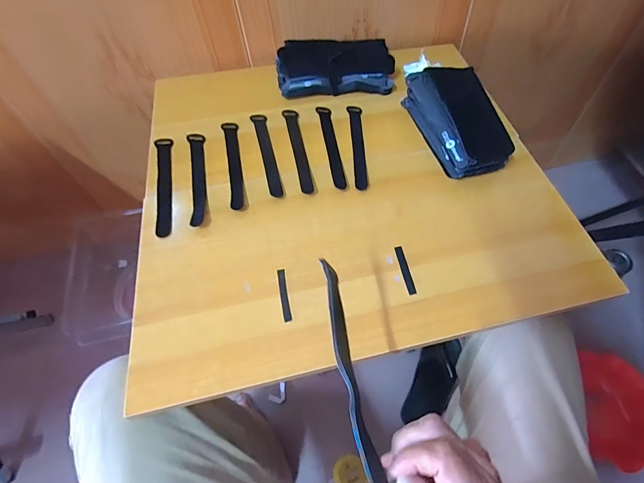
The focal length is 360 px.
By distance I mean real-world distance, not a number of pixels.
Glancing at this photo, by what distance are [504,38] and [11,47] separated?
93.4 cm

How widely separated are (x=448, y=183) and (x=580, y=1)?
561 millimetres

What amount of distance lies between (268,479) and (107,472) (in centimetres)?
17.1

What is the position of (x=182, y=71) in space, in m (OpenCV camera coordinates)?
(-0.264, -0.329, 0.730)

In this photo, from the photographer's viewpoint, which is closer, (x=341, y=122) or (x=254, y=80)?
(x=341, y=122)

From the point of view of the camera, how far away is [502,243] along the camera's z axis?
479 millimetres

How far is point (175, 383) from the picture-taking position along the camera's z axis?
402mm

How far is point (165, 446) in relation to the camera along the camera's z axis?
39.2 centimetres

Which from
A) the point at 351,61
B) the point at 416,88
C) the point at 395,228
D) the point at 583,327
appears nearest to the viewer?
the point at 395,228

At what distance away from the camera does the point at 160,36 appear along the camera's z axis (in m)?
0.69

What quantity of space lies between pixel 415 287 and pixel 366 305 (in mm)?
67

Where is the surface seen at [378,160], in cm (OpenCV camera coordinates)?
(9.1, -12.8, 56.7)

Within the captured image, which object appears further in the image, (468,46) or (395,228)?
(468,46)

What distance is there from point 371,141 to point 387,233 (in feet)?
0.60

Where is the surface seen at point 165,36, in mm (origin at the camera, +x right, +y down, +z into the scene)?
(-277, -371, 686)

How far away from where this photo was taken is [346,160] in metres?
0.57

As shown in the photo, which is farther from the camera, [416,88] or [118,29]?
[118,29]

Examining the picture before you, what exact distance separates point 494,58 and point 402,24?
0.24 metres

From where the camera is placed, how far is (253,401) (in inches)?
33.95

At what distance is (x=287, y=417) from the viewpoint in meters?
0.84

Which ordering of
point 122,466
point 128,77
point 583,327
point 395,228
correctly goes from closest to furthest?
point 122,466 → point 395,228 → point 128,77 → point 583,327

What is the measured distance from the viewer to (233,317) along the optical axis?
0.44 metres

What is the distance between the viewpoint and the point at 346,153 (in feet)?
1.90
